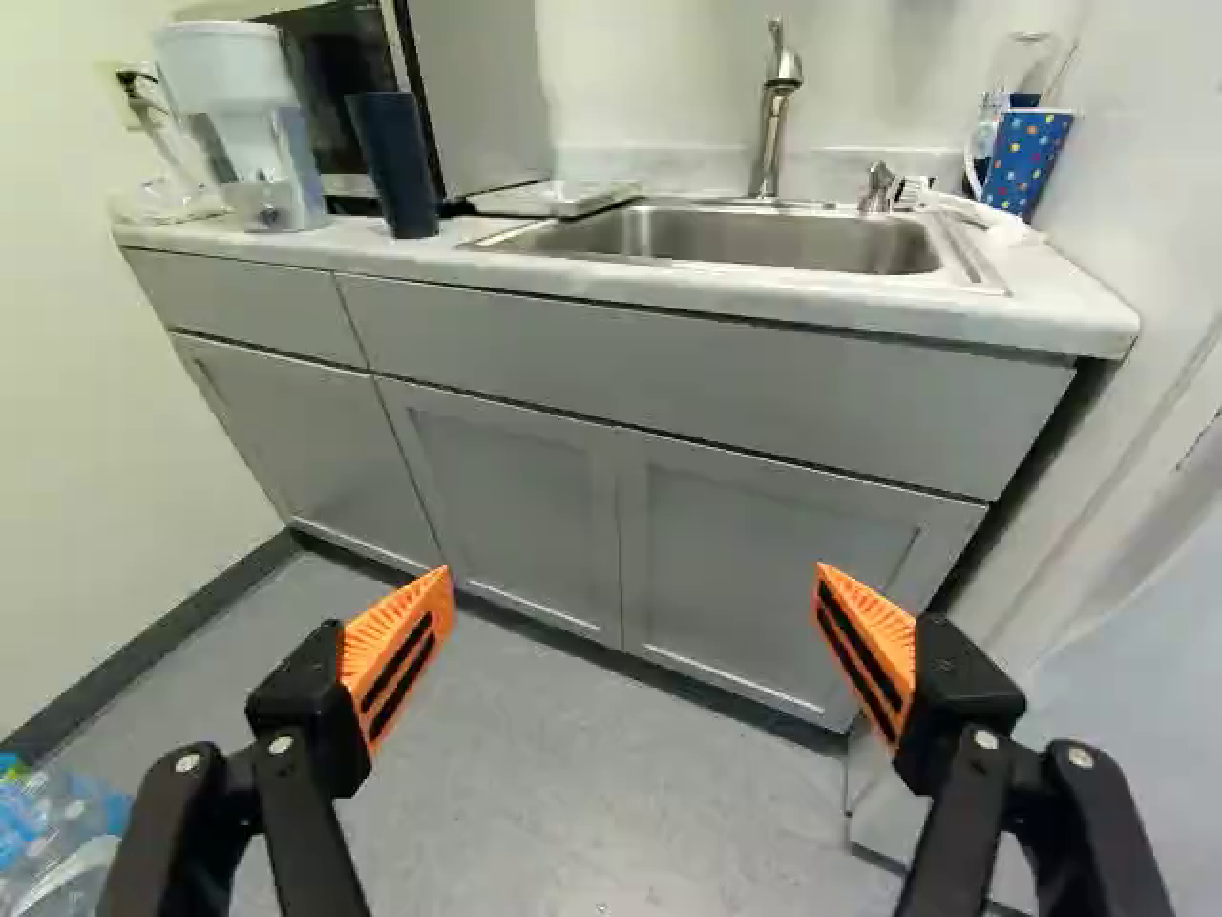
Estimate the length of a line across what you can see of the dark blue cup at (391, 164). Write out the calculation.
Real size ~ 8.1 cm
Opposite edges: (368, 170), (427, 156)
Apparent size = sqrt((427 - 368)**2 + (170 - 156)**2) = 61 px
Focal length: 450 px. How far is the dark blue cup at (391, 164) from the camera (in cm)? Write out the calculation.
Distance from the camera = focal length * real size / apparent size = 450 * 8.1 / 61 = 59.8 cm
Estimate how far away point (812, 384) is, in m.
0.49
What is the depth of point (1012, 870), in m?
0.54
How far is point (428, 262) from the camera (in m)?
0.58
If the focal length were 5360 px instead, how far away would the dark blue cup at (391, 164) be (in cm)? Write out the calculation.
Distance from the camera = focal length * real size / apparent size = 5360 * 8.1 / 61 = 711.7 cm
